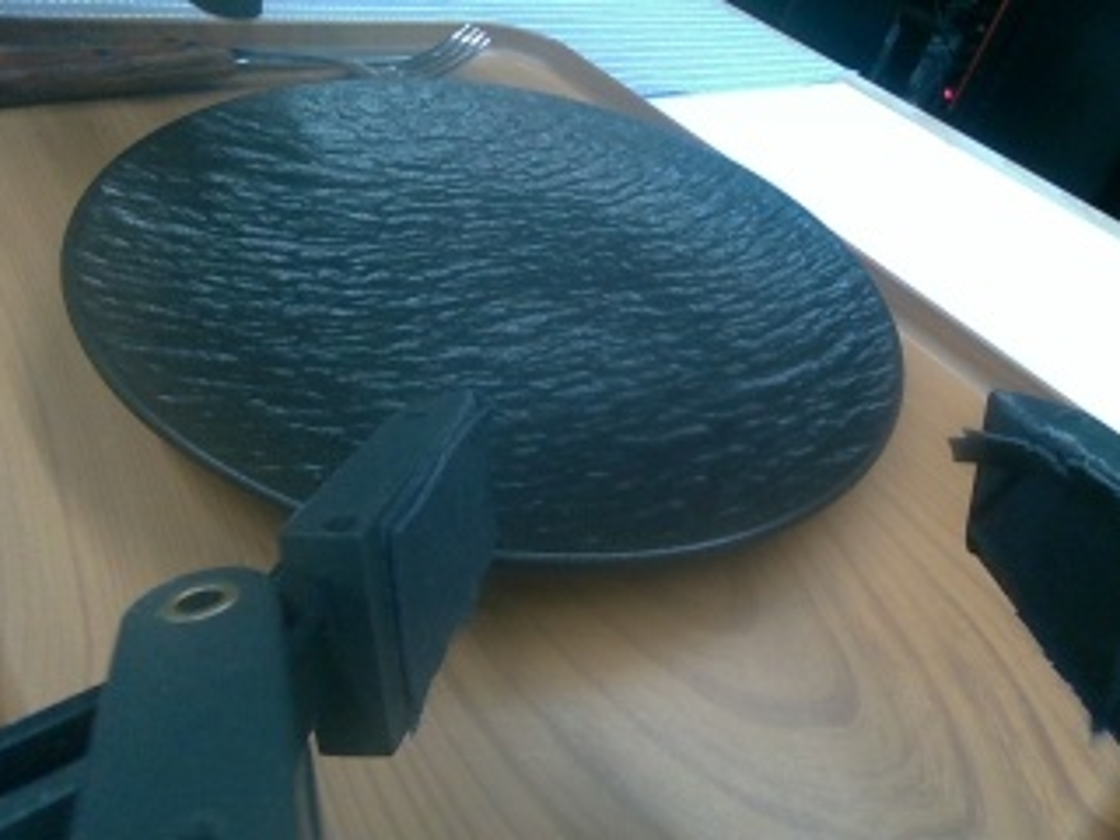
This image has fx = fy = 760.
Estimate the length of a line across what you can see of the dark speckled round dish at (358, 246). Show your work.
Actual span ≈ 19.7 cm
Edges: (76, 215), (894, 419)
Apparent span = sqrt((894 - 76)^2 + (419 - 215)^2) = 843 px
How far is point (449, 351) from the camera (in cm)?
18.5
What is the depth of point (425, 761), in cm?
12.7
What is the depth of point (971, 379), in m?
0.25
